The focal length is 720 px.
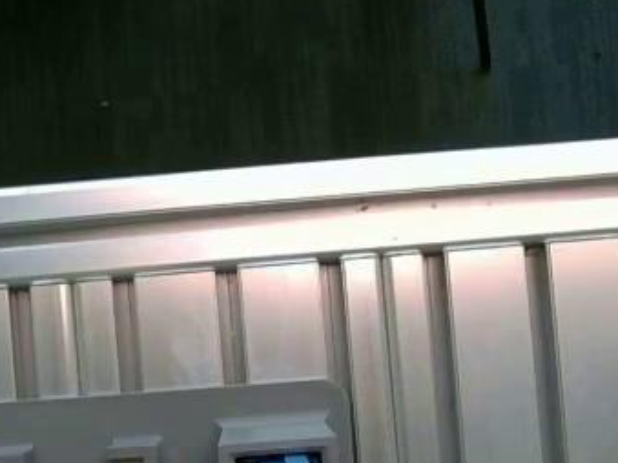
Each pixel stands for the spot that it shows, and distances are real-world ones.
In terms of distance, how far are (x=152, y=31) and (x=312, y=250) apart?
0.938 meters

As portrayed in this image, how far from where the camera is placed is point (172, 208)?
10.80 inches

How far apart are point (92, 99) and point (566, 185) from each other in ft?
3.099

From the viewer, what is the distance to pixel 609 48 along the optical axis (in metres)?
1.188

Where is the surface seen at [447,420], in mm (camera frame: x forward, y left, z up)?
(275, -53, -73)

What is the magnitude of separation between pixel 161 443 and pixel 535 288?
0.154 metres

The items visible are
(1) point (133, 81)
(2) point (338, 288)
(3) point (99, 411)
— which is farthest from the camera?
(1) point (133, 81)

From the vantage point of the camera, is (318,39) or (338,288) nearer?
(338,288)

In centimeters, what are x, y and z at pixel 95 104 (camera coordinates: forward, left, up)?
(110.8, 32.6, 19.2)

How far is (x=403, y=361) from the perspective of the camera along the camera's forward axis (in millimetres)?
274

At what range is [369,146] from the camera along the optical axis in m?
1.131

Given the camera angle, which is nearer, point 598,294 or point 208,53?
point 598,294

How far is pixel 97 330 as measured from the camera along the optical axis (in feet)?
0.873

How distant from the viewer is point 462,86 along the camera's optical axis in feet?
3.795

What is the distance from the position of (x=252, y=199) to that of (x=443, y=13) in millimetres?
975

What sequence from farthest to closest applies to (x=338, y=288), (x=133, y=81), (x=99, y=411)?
(x=133, y=81) > (x=338, y=288) > (x=99, y=411)

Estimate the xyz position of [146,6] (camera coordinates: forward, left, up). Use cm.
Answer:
(113.3, 25.0, 34.3)

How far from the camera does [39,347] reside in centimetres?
26.3

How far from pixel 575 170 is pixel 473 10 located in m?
0.955

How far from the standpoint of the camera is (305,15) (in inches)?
45.27

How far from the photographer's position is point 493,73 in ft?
3.820

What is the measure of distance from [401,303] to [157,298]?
0.093 m

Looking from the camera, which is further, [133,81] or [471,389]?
[133,81]
